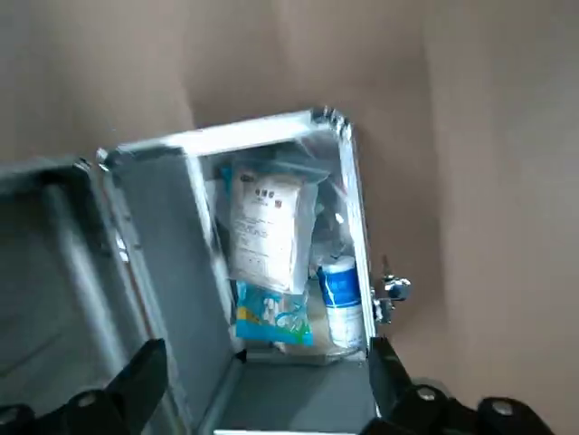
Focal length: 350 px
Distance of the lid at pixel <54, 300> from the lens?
21.8 centimeters from the camera.
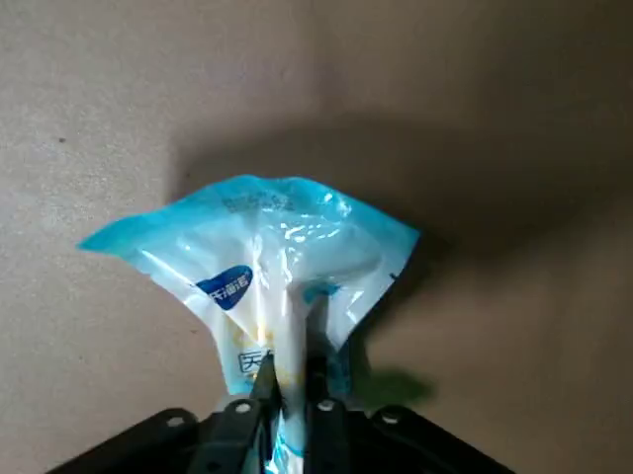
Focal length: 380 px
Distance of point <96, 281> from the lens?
14.5 centimeters from the camera.
